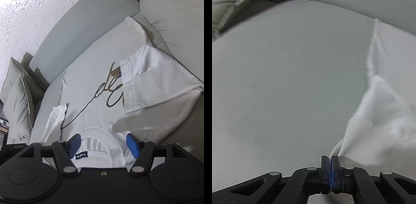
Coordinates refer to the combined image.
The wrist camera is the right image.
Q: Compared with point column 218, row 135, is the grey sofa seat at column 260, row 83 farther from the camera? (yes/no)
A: Yes.
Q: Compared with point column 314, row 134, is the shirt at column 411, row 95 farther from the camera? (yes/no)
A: Yes.
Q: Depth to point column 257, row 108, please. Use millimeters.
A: 236 mm.
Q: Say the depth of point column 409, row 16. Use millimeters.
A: 449 mm.
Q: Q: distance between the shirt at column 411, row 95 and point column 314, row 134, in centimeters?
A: 18.6 cm.
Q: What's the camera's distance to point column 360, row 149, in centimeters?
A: 18.2 cm.
